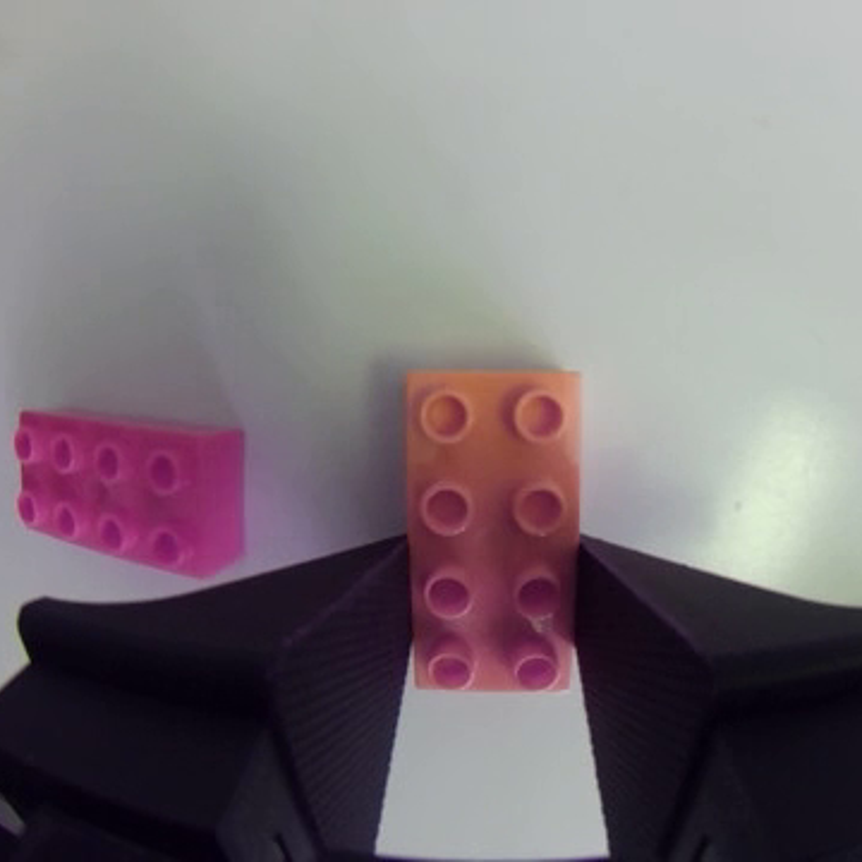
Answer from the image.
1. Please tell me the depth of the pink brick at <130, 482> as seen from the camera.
About 0.10 m from the camera.
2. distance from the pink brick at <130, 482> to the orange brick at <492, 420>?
Just about 0.08 m.
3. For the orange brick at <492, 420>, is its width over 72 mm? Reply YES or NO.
NO.
